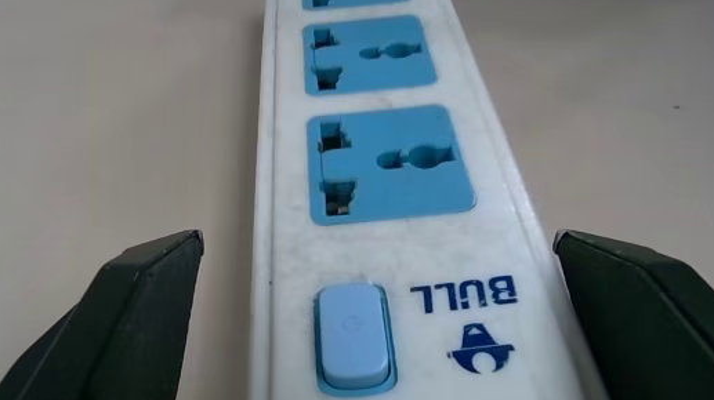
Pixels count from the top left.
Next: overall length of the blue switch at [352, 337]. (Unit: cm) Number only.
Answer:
1.9
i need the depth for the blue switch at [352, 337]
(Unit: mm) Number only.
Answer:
88
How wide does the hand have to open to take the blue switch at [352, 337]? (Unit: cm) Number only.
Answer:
1.3
